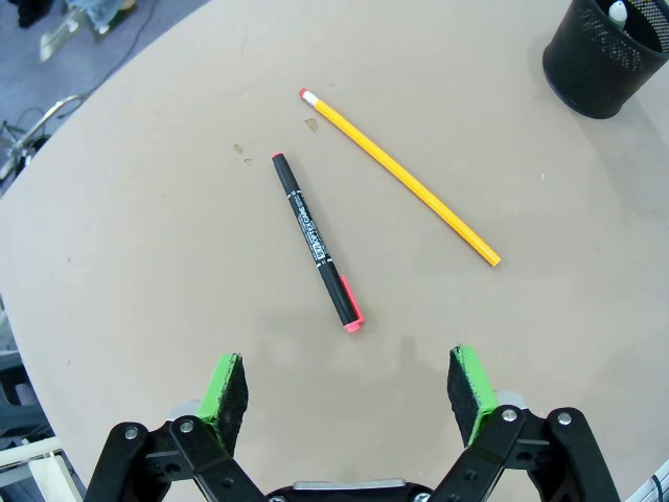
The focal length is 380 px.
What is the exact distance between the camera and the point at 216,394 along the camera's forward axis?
11.3 cm

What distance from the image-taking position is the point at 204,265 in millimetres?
268

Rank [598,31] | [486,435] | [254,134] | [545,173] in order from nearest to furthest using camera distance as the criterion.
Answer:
[486,435] → [598,31] → [545,173] → [254,134]

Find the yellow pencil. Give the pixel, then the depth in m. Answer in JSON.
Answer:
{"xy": [400, 175], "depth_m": 0.248}

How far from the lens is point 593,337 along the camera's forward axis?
0.22 m

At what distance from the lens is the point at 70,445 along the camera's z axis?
27.2 cm

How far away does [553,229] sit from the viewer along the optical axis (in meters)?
0.23

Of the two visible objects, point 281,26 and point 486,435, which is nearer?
point 486,435

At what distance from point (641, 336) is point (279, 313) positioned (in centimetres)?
27.2

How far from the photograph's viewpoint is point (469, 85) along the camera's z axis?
0.25 meters

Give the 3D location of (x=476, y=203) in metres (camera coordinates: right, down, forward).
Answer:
(0.096, -0.035, 0.244)

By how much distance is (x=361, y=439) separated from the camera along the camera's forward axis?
9.33 inches

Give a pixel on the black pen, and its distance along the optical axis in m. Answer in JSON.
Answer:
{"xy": [314, 243], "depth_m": 0.248}

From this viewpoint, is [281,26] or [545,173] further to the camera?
[281,26]

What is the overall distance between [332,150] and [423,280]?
11.1cm

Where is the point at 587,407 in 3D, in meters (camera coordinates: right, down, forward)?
(0.183, 0.109, 0.213)

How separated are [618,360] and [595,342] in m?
0.03

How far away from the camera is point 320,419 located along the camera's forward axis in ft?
0.80

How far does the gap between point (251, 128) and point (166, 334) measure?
0.17 meters
